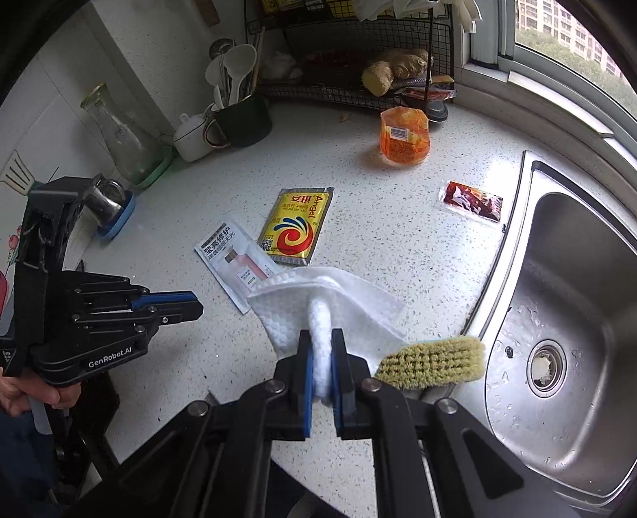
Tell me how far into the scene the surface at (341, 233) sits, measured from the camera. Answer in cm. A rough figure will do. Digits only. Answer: 26
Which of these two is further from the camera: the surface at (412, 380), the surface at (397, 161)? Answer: surface at (397, 161)
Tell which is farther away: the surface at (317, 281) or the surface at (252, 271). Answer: surface at (252, 271)
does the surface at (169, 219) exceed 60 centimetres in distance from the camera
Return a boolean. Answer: False
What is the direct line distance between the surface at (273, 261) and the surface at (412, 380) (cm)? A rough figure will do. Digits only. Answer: 17
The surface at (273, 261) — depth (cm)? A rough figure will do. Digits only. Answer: 25
